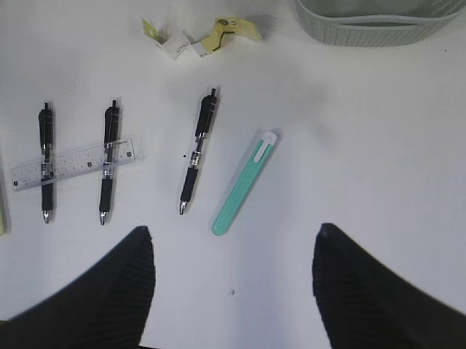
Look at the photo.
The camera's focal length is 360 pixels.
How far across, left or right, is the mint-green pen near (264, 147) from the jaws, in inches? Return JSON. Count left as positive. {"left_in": -1.6}
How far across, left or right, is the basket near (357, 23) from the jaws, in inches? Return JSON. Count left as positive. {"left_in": -4.3}
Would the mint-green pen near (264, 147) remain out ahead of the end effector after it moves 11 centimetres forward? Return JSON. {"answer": true}
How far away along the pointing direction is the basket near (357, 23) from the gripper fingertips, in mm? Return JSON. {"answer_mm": 213}
